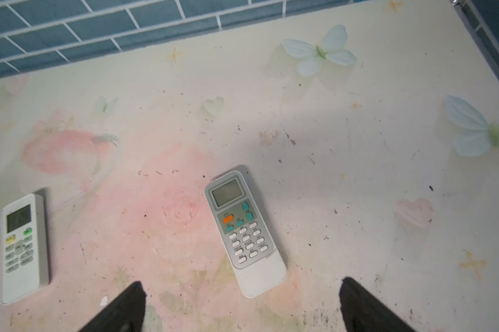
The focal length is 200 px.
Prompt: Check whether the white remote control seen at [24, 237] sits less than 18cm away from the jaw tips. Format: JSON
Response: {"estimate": false}

